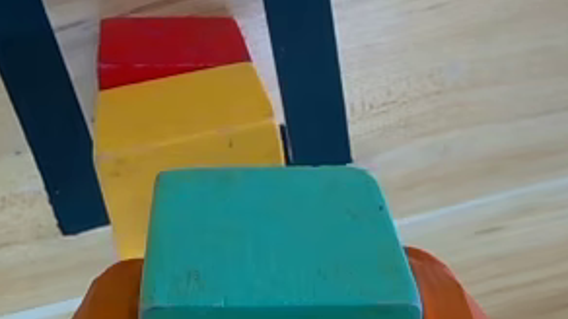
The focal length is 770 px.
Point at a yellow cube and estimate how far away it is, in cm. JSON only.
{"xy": [207, 117], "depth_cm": 16.8}
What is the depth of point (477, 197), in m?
0.273
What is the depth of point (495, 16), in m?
0.237
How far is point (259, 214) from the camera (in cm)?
12.5
